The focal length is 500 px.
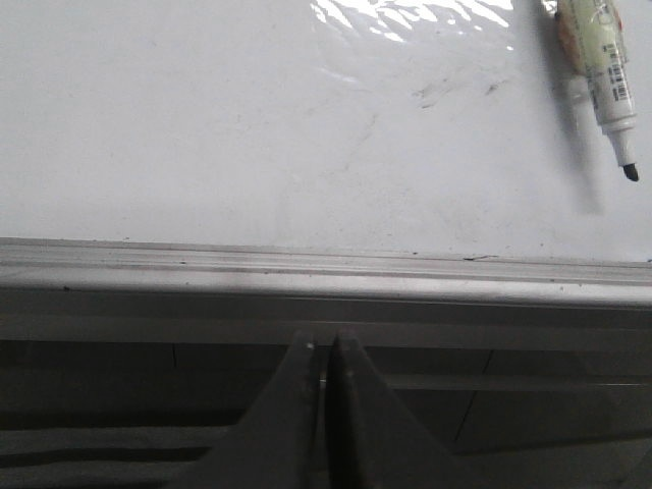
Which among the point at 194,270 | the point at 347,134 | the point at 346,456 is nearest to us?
the point at 346,456

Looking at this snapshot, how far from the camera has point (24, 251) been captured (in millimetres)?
185

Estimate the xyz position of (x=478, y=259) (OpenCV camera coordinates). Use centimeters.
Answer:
(6.4, 1.5, 21.1)

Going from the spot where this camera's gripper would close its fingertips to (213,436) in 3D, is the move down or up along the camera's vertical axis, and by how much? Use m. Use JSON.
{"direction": "down", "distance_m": 0.084}

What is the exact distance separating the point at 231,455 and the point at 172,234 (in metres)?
0.14

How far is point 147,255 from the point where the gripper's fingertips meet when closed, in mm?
103

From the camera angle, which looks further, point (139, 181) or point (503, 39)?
point (503, 39)

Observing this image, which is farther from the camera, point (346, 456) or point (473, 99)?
point (473, 99)

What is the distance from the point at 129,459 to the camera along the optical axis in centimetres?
28.9

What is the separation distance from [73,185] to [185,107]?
0.172 feet

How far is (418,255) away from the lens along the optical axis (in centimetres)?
20.9

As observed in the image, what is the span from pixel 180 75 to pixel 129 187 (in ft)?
0.16

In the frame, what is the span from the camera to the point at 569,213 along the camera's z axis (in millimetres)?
218

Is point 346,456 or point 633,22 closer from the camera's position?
point 346,456

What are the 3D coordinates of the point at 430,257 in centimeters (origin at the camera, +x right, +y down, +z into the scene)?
(4.3, 1.4, 20.9)

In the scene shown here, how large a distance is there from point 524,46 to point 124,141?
0.572 ft

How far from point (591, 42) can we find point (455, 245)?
0.324 feet

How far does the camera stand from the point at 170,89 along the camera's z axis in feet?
0.67

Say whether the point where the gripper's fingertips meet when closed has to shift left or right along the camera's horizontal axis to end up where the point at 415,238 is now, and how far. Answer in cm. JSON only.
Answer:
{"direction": "right", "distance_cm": 3.7}

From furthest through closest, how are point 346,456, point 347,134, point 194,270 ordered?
1. point 347,134
2. point 194,270
3. point 346,456

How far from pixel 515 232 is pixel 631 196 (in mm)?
55

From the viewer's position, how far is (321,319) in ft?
0.67

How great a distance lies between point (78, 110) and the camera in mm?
198

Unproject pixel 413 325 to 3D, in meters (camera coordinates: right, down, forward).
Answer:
(0.036, 0.042, 0.210)

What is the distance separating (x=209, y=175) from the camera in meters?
0.20

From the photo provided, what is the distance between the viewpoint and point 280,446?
6.9 cm

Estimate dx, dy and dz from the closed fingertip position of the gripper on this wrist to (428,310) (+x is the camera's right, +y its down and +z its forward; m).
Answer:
(0.042, 0.002, 0.088)
